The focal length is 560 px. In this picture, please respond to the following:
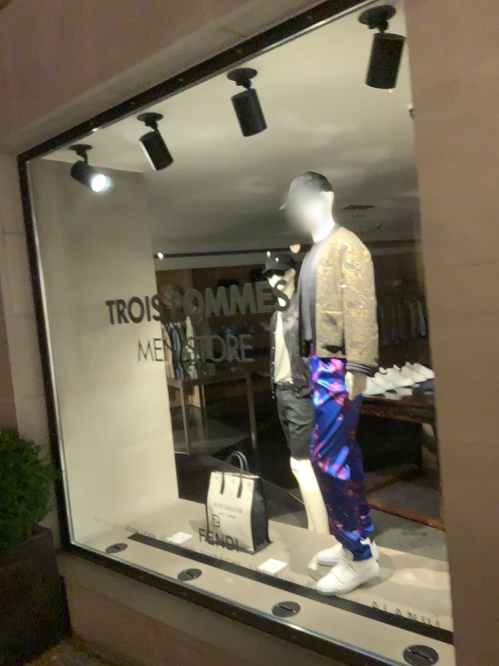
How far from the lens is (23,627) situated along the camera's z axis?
2719 mm

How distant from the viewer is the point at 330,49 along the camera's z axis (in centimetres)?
217

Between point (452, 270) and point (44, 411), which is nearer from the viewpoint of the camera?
point (452, 270)

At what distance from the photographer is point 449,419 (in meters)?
1.48

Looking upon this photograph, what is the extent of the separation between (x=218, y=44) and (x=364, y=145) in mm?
1811

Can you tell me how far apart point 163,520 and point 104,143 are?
2279mm

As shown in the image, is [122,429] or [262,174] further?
[262,174]

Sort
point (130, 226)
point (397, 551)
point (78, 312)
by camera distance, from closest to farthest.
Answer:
point (397, 551) → point (78, 312) → point (130, 226)

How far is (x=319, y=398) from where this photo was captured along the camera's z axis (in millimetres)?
2541

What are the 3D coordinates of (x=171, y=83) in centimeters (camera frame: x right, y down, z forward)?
(-31, -99, 228)

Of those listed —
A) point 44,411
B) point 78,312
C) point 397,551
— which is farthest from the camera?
point 78,312

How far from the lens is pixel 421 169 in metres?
1.46

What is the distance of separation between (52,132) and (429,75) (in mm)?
1958

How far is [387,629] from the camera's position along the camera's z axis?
213 cm

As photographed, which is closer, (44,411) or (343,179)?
(44,411)

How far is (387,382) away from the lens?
4258 millimetres

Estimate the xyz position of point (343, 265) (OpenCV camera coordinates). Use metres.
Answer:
(0.43, -0.27, 2.52)

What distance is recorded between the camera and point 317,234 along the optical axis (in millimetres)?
2559

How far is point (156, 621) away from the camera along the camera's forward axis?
2.43 metres

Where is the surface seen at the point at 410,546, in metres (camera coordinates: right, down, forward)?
(0.83, 1.12, 2.84)

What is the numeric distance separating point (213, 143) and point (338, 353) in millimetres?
1523

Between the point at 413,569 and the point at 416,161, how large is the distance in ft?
6.42

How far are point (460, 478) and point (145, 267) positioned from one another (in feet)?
9.28
